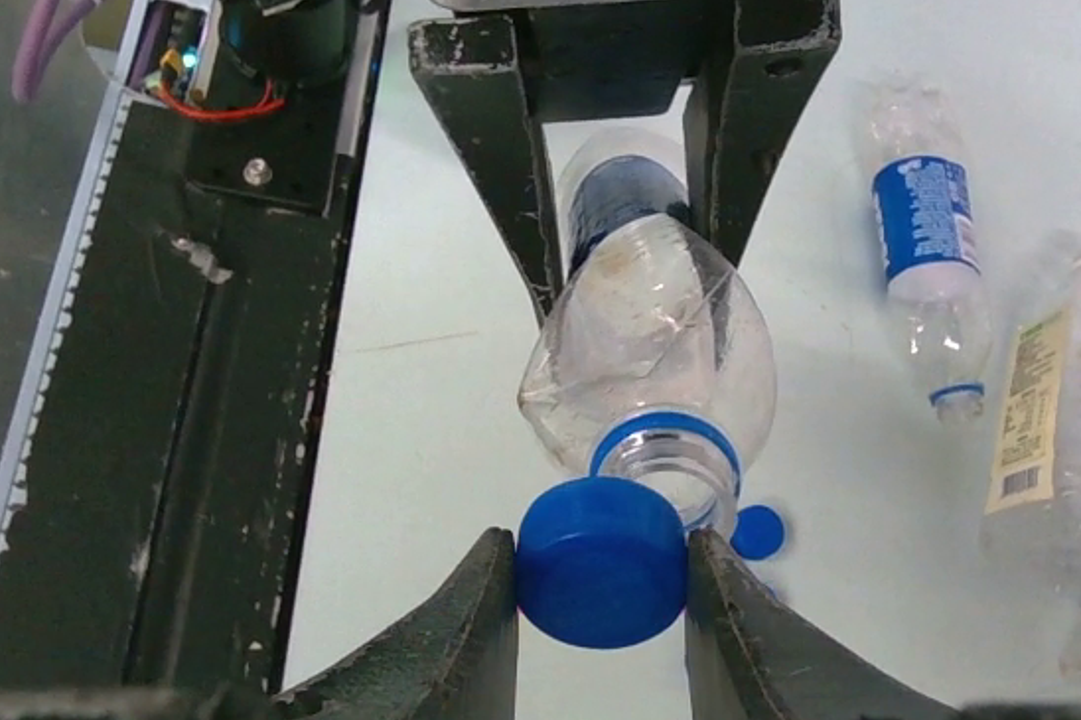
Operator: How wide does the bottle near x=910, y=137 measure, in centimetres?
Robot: 6
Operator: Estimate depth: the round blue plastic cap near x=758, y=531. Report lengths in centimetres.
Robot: 47
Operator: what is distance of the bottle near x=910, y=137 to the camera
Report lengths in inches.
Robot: 22
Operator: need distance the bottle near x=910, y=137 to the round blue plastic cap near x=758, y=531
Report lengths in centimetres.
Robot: 28
